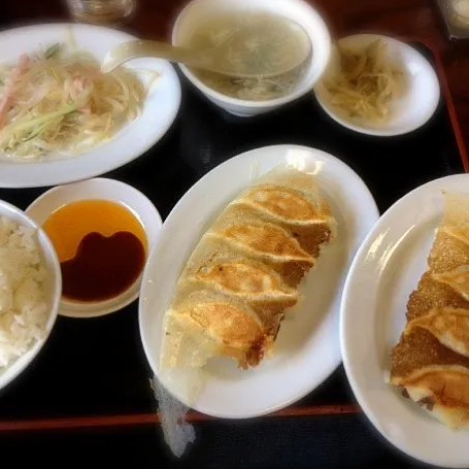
The camera is separated from the white ceramic bowl seen at column 256, row 4 by 685 mm.
Out of the browned dumpling skin seen at column 247, row 271 and the small side dish of sprouts seen at column 49, row 103, the one further from the camera is the small side dish of sprouts.
In the depth comparison of the spot at column 7, row 325 and the white plate seen at column 4, row 172, the closer one is the spot at column 7, row 325.
Between the spot at column 257, row 343 and the spot at column 326, row 137, the one that lies farther from the camera is the spot at column 326, row 137.
